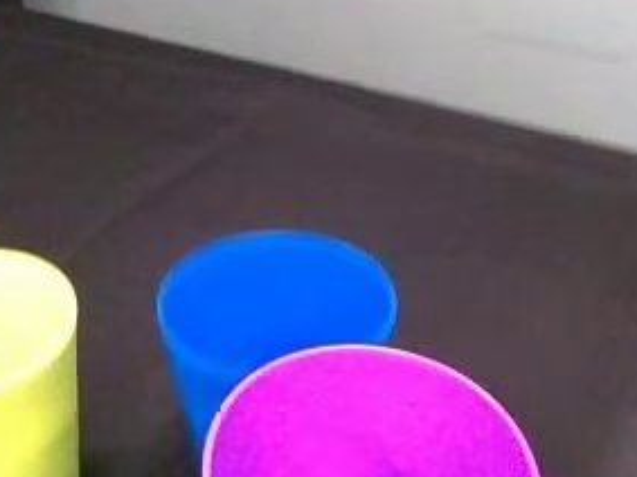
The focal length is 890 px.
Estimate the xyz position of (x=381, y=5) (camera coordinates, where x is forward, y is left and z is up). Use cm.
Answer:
(82.6, -5.8, 21.6)

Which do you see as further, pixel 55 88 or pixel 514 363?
pixel 55 88

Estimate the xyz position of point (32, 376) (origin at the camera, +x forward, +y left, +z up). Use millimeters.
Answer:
(211, 69, -33)

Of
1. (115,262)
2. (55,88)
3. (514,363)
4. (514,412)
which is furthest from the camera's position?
(55,88)

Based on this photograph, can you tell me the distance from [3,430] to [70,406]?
0.088 feet

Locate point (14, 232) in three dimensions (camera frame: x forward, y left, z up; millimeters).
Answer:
(414, 143, 3)

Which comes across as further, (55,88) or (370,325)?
(55,88)

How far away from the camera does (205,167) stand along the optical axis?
46.9 centimetres

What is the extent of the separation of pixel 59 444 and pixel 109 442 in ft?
0.236

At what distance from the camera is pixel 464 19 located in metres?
0.789

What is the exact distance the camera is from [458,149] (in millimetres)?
490

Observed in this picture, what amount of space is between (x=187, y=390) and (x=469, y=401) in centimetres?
9.1

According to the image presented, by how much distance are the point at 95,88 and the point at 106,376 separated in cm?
26.7

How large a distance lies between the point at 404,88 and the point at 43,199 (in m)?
0.487

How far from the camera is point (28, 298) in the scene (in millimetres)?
249

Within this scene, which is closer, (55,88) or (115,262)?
(115,262)

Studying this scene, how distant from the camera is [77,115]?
0.518 meters

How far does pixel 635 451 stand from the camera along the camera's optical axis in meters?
0.307

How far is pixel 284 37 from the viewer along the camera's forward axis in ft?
2.949

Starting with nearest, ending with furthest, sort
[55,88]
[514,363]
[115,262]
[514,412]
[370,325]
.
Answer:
[370,325]
[514,412]
[514,363]
[115,262]
[55,88]

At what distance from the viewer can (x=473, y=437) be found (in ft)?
0.551

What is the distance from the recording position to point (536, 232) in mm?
423

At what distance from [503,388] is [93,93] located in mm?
332
